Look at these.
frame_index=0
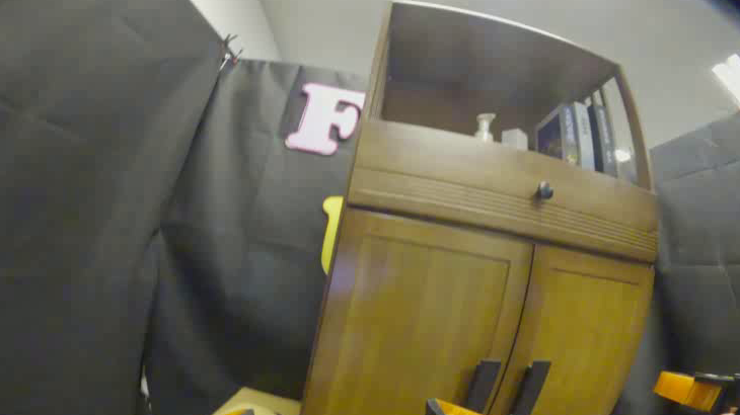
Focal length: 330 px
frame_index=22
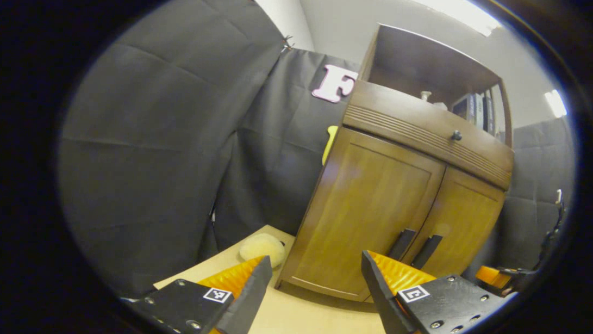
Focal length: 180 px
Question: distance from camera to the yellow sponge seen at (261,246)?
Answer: From where the picture was taken, the yellow sponge seen at (261,246) is about 0.610 m away.

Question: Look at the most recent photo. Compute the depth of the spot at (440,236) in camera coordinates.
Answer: From where the picture was taken, the spot at (440,236) is about 0.316 m away.

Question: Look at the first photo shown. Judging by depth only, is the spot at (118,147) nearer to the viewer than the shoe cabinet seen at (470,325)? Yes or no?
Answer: No

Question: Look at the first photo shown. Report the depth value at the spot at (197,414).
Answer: In camera coordinates, the spot at (197,414) has a depth of 0.811 m.

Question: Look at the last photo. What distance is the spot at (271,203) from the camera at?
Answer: The distance between the lens and the spot at (271,203) is 1.059 m.

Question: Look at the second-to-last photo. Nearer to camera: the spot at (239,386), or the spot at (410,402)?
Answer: Comparing how far the spot at (239,386) and the spot at (410,402) are from the camera, the nearer is the spot at (410,402).

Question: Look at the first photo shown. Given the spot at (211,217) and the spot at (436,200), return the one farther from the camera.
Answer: Checking the spot at (211,217) against the spot at (436,200), the farther from the camera turns out to be the spot at (211,217).

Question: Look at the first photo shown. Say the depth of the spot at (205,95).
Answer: The camera is separated from the spot at (205,95) by 1.060 m.

